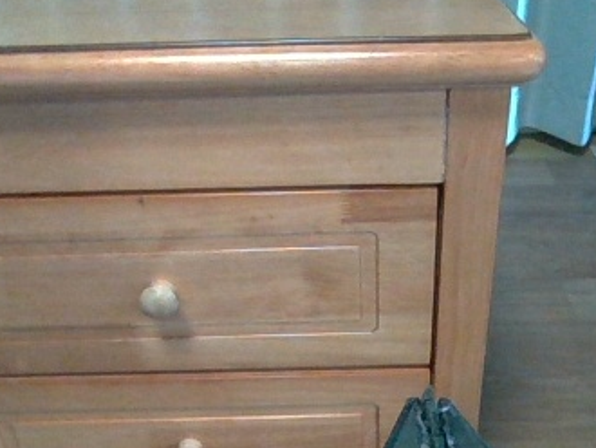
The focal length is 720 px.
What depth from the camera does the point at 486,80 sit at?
0.403 metres

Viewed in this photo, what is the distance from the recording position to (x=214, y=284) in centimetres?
49.4

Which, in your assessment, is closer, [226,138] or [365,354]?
[226,138]

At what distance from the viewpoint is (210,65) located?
408 millimetres

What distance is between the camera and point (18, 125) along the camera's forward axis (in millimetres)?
442

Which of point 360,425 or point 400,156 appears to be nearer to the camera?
point 400,156

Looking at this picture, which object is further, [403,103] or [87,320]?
[87,320]

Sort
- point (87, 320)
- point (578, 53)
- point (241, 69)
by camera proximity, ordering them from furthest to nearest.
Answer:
point (578, 53) → point (87, 320) → point (241, 69)

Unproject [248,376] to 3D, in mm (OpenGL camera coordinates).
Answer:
(-36, -113, -533)

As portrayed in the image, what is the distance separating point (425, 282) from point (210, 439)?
0.218 m

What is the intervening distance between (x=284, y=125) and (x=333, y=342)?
0.168 m

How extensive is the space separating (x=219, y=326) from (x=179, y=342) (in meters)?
0.033

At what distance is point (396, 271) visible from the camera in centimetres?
48.4

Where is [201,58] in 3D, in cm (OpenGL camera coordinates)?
(-5.3, 9.2, -40.9)

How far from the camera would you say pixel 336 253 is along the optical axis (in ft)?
1.574

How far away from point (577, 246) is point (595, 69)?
16.00 inches

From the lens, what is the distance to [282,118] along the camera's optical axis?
433 millimetres

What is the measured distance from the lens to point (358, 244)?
47.5 cm

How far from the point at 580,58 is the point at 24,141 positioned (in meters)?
1.139

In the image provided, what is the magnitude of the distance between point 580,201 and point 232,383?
2.931 feet

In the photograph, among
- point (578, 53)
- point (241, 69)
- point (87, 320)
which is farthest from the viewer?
point (578, 53)

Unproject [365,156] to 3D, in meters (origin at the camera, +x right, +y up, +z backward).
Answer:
(0.042, 0.041, -0.443)

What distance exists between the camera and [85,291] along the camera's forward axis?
0.501 meters
